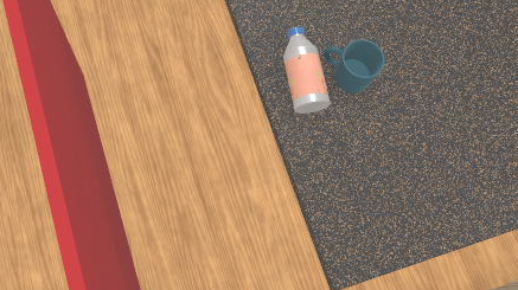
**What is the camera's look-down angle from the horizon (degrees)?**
74

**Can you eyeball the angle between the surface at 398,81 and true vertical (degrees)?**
90

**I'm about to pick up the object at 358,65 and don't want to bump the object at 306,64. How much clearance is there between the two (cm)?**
0.9

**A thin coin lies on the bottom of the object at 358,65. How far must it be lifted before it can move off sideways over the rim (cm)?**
7.6

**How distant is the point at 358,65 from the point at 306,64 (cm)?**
12.4

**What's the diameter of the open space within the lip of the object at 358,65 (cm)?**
6.7

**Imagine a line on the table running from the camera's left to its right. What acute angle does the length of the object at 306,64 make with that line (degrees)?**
80

